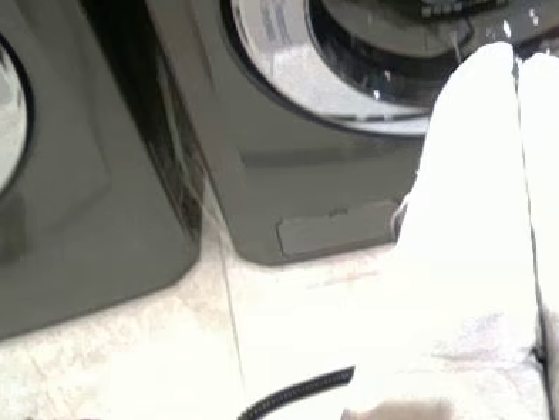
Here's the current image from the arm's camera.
Relative to the camera, the spot at [91, 272] sits at a depth of 1227 mm.
Along the optical axis, the spot at [179, 219] is offset behind the spot at [111, 150] by 216 mm.
Seen from the camera, the spot at [26, 221] lies at a depth of 1082 mm.
In camera coordinates, the spot at [202, 101] has a depth of 956 mm.
Taking depth into account, the spot at [26, 221] and the spot at [157, 177] are 149 mm apart.
The picture puts the spot at [263, 140] at a depth of 1025 mm.
From the viewpoint of this photo, the spot at [157, 177] is 1123 mm away.
